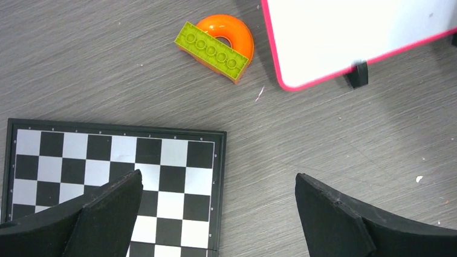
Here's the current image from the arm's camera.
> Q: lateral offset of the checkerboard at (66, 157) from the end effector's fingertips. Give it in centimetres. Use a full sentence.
To be in line with the checkerboard at (66, 157), the fingertips should slide 21.6 cm to the left.
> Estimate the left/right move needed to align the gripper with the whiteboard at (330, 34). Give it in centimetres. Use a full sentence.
The left/right gap between the gripper fingers and the whiteboard measures 12.9 cm to the right.
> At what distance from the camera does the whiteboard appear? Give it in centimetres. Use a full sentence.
The estimated depth of the whiteboard from the camera is 30.4 cm.
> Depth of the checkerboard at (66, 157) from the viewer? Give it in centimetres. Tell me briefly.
The checkerboard at (66, 157) sits 36.5 cm from the camera.
